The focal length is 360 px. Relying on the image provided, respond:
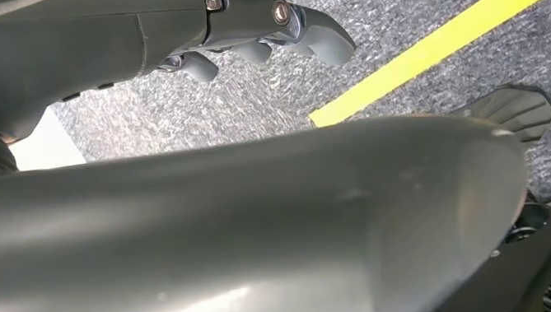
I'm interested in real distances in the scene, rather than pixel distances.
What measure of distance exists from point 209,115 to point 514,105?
0.67m

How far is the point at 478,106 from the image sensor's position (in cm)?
58.4

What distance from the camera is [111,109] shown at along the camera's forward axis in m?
1.18

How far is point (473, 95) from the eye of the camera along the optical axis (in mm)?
601

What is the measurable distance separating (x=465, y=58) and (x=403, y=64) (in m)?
0.10

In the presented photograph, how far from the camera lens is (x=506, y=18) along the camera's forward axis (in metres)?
0.54

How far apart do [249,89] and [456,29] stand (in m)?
0.45

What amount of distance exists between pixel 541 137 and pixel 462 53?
172 mm

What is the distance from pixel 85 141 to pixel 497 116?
53.65 inches

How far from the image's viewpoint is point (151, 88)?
1.03 metres

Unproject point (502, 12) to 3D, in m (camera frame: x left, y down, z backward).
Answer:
(-0.332, -0.211, -0.537)

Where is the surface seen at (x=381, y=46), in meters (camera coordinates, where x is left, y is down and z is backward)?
(-0.189, -0.197, -0.647)

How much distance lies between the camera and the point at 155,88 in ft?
3.35

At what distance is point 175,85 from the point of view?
0.97m

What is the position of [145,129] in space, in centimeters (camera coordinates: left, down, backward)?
(42.5, -8.6, -112.3)

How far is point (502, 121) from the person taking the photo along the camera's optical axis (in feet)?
1.90

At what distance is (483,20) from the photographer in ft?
1.81
